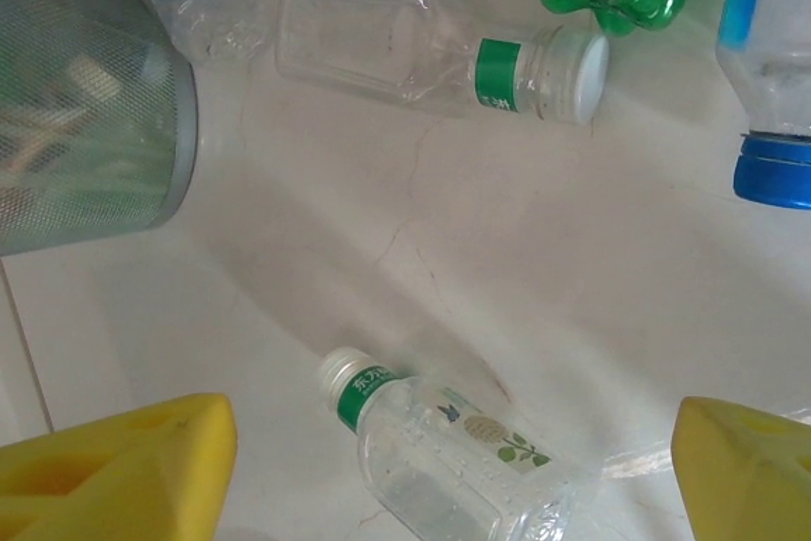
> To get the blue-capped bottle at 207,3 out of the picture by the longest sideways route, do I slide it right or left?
right
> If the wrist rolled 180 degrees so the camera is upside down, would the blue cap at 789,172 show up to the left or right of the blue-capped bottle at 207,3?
left
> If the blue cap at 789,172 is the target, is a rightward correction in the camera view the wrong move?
no
